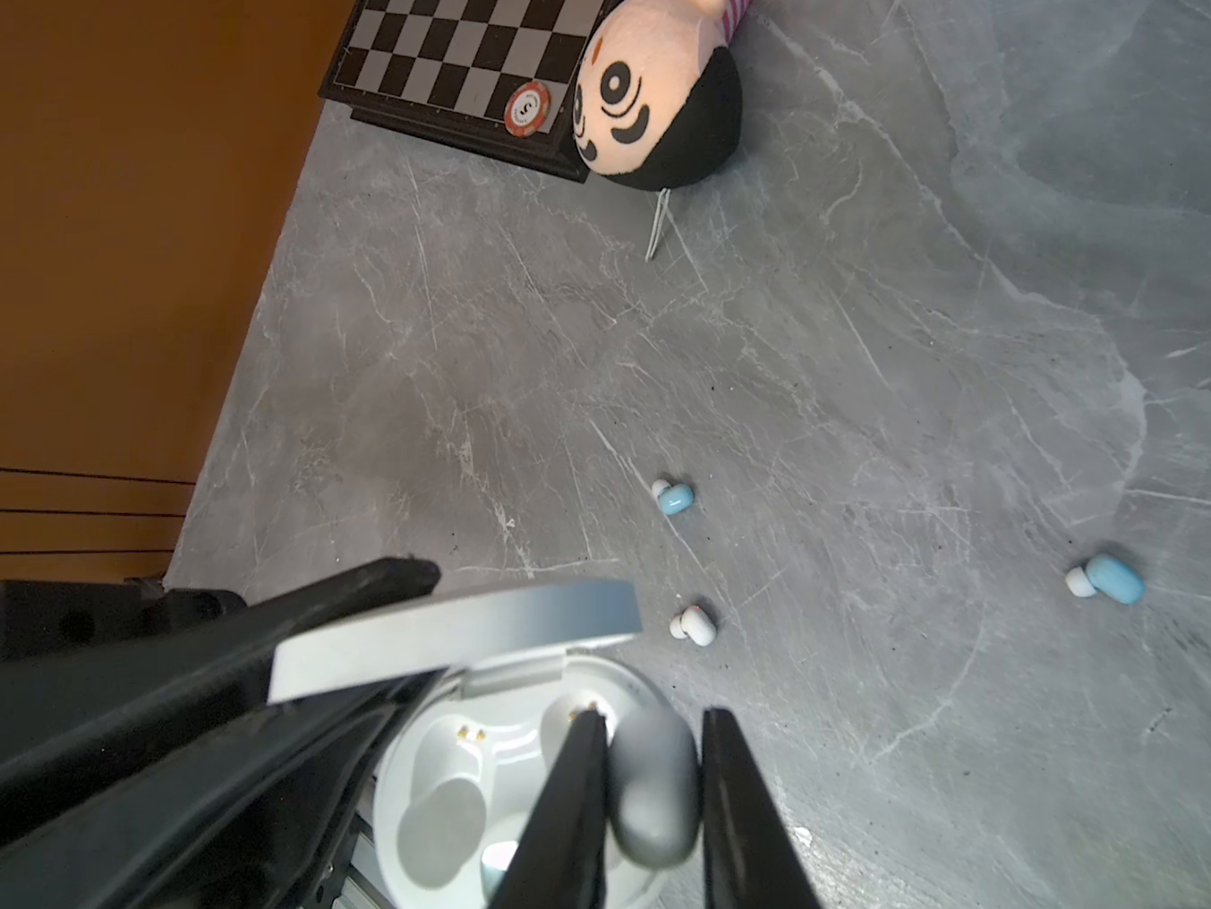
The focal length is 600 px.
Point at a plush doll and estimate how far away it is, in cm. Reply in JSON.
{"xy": [658, 104], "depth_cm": 33.3}
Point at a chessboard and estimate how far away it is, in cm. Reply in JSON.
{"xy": [479, 14], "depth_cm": 49.2}
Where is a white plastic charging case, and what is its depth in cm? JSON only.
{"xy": [467, 760], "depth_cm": 11.1}
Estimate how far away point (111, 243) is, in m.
0.56
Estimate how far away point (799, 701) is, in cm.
32.4
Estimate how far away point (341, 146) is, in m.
0.61
